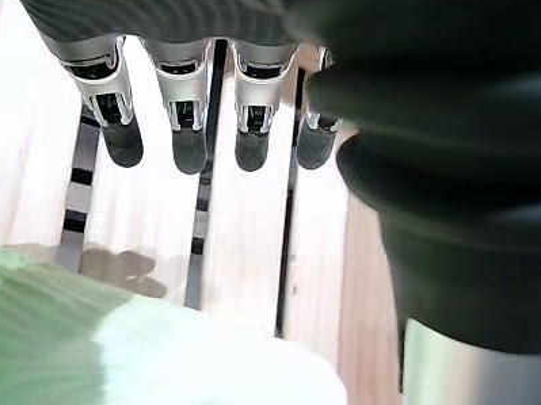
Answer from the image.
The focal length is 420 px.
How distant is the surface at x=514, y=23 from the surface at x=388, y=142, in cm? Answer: around 2.2cm
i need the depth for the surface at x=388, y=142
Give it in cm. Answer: around 7.2cm
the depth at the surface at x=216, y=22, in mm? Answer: around 86mm
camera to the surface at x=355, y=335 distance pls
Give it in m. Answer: around 0.355m
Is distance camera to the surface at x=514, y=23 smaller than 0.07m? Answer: yes
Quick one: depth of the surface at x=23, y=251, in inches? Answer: around 8.3in
